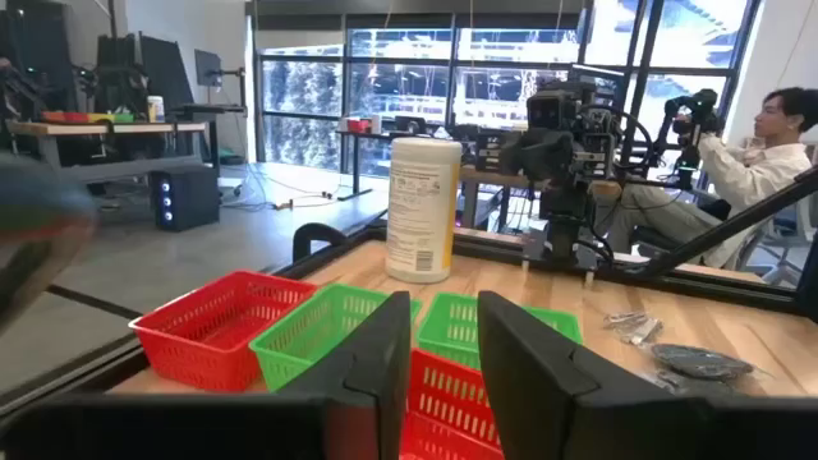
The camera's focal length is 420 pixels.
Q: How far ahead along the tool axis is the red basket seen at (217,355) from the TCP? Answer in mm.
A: Approx. 194 millimeters.
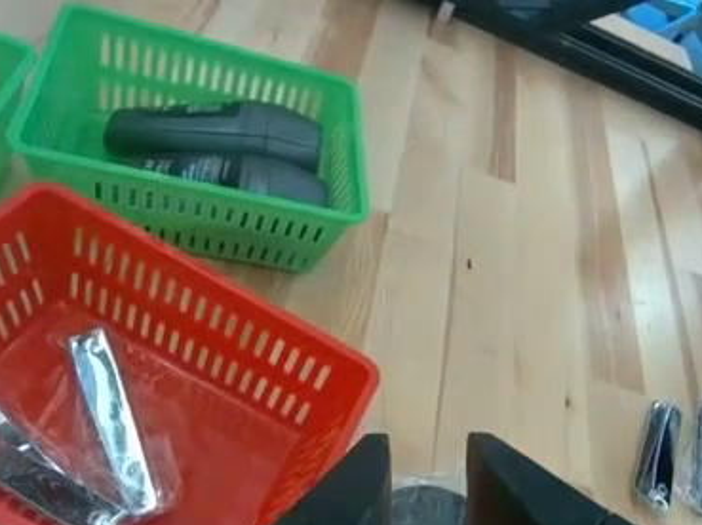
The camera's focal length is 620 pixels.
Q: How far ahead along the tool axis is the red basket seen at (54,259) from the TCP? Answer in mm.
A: Approx. 151 millimeters.
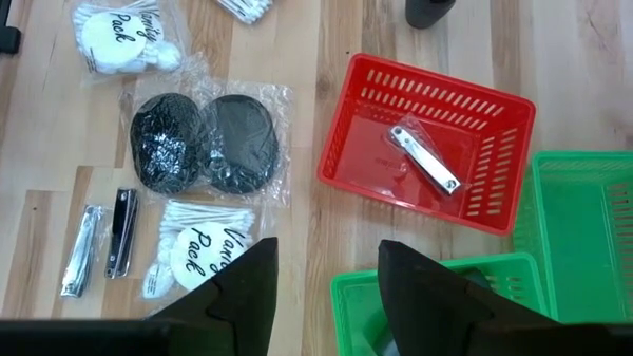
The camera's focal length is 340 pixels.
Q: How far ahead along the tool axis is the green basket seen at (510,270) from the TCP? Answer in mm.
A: Approx. 133 millimeters.
